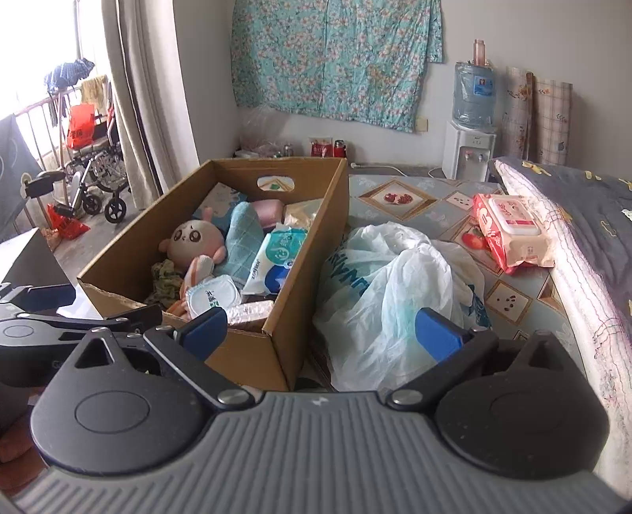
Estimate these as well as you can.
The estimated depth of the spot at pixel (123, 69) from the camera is 1132 mm.
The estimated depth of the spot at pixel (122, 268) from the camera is 356 mm.
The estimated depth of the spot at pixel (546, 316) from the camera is 319 mm.
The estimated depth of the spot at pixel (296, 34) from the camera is 1517 mm.
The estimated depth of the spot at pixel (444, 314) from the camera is 235 mm.
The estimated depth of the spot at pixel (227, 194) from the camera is 557 mm.
